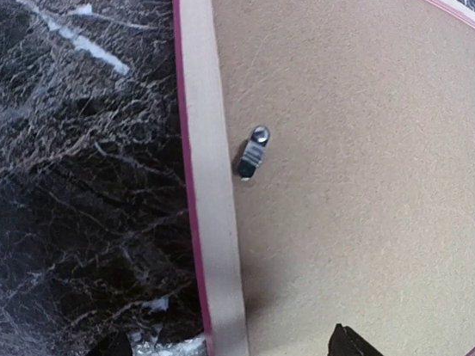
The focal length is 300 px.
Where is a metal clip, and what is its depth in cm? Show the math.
Pixel: (255, 149)
Edges: (242, 180), (265, 126)
Span in the image = √((265 − 242)² + (180 − 126)²) = 59 px
True span ≈ 2.6 cm
Depth = focal length × true span ÷ span in the image = 300 × 2.6 ÷ 59 = 13.2 cm
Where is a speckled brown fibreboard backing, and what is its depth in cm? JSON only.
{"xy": [372, 215], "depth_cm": 14.5}
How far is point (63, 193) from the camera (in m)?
0.109
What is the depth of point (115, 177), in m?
0.115
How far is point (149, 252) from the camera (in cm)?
11.8
